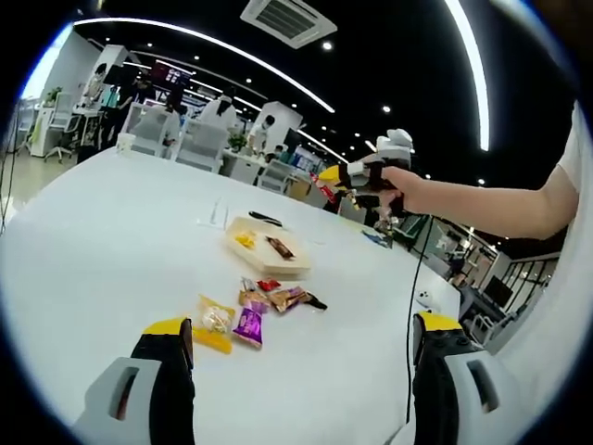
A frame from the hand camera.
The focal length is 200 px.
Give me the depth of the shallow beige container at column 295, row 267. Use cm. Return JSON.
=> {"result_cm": 38.5}
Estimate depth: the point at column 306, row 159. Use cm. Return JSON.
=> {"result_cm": 531.5}
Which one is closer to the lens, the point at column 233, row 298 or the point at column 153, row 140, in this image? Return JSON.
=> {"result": "point at column 233, row 298"}
